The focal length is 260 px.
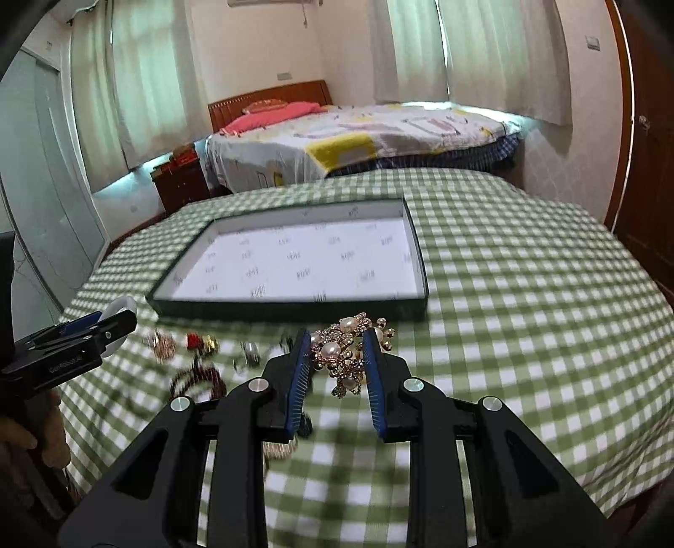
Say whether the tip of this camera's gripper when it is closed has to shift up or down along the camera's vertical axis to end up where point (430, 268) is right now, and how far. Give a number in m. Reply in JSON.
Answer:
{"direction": "up", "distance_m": 0.040}

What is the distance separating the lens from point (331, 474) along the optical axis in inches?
5.39

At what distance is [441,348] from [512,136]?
1.574m

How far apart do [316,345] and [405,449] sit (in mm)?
104

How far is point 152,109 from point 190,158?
28.77 inches

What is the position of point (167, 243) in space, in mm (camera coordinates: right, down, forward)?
(-367, -61, 474)

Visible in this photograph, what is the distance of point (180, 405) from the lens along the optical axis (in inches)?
2.46

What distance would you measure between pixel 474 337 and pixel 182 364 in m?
0.290

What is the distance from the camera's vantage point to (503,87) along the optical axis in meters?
1.020

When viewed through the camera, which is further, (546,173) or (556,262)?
(546,173)

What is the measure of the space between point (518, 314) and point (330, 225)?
29.1 cm

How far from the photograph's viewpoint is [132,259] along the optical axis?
457 mm

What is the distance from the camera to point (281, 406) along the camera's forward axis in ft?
0.233

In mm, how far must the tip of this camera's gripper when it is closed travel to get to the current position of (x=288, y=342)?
119

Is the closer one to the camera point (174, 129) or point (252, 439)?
point (252, 439)

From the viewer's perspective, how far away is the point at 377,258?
0.316m

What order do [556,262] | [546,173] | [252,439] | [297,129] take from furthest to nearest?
[546,173] > [297,129] > [556,262] > [252,439]

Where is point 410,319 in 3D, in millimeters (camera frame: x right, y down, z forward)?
(68, 43, 230)

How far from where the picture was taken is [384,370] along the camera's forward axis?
0.088 meters

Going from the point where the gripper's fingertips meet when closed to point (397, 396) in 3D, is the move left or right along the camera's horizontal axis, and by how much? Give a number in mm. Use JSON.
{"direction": "right", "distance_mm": 18}

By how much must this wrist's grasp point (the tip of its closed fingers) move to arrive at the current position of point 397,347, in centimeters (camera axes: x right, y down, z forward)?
(5.2, 2.9, 8.6)

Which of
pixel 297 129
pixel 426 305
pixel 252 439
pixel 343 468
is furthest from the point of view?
pixel 297 129

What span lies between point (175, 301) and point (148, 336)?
7.1 centimetres

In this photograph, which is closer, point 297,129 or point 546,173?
point 297,129

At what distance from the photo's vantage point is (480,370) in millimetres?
179

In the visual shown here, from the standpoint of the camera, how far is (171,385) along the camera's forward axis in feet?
0.667

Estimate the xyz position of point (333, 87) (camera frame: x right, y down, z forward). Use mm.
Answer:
(-38, -2104, 2416)
